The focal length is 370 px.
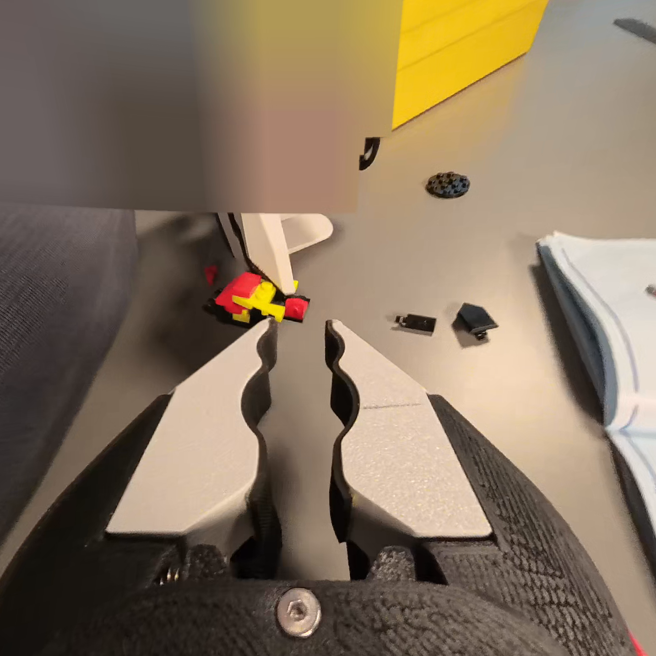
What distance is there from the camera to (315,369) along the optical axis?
0.202 meters

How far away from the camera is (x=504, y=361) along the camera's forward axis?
0.199 metres

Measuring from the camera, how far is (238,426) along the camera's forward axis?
0.271 feet

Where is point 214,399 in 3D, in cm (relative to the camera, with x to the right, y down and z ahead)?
(-3.0, 1.9, 9.1)

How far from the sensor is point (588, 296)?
0.197 m

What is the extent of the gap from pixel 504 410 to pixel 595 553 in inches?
2.47

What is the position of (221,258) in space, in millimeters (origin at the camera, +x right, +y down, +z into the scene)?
(-81, -50, 273)

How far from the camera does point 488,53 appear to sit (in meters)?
0.426

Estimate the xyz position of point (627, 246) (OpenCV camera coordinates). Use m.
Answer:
(0.180, -0.048, 0.244)

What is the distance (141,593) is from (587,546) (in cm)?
16.2

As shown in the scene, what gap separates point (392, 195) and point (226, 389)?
25.9cm

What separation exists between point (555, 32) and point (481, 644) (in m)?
0.690

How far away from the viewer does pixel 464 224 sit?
27.8 cm

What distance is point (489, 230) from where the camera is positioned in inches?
10.74

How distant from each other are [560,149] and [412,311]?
0.225 m

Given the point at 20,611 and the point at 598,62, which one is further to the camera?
the point at 598,62

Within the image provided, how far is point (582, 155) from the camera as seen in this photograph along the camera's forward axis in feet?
1.072

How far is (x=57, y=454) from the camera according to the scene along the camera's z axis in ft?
0.575

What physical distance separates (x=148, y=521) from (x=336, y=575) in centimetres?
10.5

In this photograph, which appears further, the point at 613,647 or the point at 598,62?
the point at 598,62
